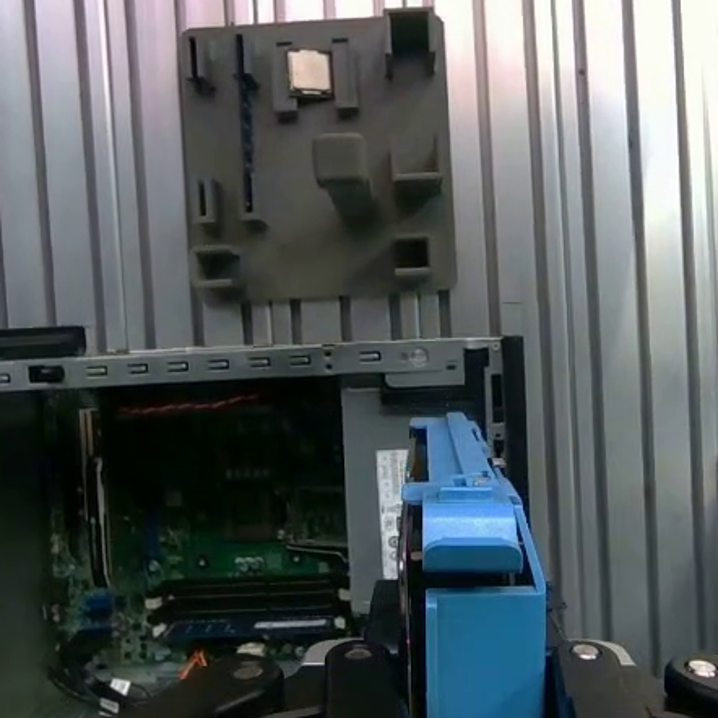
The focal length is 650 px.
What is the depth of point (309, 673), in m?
0.114
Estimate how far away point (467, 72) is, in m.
0.517
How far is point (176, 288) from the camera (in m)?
0.520
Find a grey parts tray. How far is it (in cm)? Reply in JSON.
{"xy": [315, 119], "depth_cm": 50.9}
